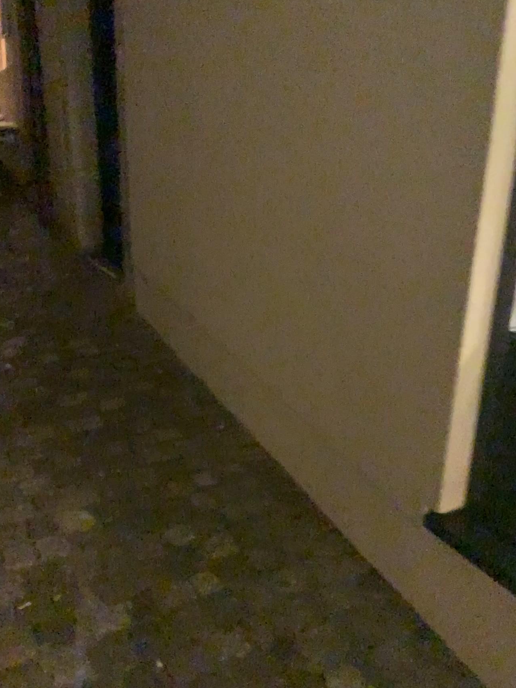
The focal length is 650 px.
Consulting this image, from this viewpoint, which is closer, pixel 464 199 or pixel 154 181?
pixel 464 199

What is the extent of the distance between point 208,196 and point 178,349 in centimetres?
79

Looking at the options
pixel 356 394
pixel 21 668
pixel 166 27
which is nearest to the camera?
pixel 21 668

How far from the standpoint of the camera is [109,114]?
432cm

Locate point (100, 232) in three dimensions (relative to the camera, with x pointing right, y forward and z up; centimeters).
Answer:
(-113, 463, 80)

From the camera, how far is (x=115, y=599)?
1.68m

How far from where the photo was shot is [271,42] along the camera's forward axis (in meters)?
1.96

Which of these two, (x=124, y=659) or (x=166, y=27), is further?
(x=166, y=27)

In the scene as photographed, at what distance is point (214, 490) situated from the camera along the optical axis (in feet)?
6.94

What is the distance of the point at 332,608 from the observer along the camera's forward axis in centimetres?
167

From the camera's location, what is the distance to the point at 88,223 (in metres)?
4.78

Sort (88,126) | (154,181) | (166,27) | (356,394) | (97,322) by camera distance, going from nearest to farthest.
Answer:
(356,394) < (166,27) < (154,181) < (97,322) < (88,126)

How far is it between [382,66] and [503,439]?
2.96 feet

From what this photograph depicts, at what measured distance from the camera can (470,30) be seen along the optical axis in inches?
50.5

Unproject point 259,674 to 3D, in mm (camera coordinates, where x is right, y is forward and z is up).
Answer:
(4, 1483, -756)

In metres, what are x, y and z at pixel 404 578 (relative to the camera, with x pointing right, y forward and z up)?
(0.38, 1.69, -0.61)

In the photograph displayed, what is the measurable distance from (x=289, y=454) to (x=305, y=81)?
1173 millimetres

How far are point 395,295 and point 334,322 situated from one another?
0.29 meters

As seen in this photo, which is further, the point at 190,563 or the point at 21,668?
the point at 190,563

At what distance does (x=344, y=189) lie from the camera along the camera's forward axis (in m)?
1.73

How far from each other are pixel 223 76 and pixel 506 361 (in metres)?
1.48

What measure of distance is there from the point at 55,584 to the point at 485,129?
151 cm

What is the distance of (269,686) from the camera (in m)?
1.45
